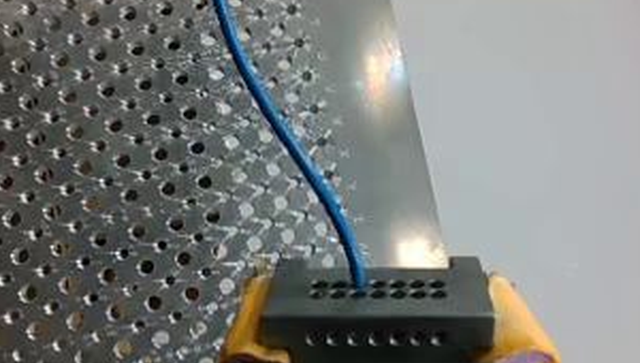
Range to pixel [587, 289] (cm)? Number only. 102.8
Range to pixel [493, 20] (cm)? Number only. 104.6
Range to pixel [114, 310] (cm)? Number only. 35.7
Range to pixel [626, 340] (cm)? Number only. 103.1
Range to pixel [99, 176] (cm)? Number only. 36.1
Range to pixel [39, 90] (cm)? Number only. 36.2
